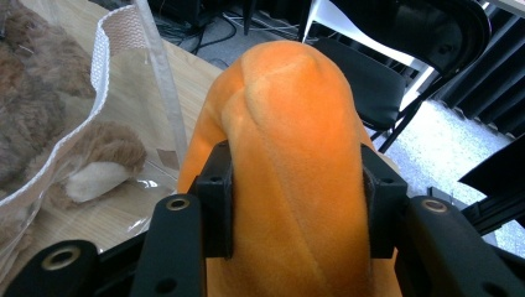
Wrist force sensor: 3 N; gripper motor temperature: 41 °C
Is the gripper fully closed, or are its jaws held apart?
Its jaws are held apart, with a soft orange object between them.

Give me a length estimate for the pale sole near (x=102, y=170).
4.5 cm

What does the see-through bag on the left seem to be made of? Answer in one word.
Plastic

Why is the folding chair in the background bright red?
The folding chair isn't red; it's black.

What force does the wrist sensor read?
3 N

